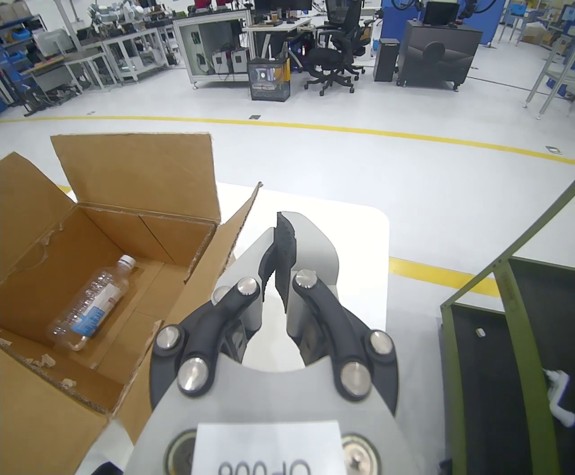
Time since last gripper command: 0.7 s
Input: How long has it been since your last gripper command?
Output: It has been 0.7 s since my last gripper command.
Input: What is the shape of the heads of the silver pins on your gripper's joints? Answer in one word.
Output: Round
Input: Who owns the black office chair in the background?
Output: Can't tell from the photo.
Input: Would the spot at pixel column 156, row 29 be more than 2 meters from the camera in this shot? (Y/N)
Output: Y
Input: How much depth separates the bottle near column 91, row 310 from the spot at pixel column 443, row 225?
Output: The spot at pixel column 443, row 225 is 0.90 meters farther back.
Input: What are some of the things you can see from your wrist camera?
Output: Gripper, cardboard box, plastic bottle, white table, office chair
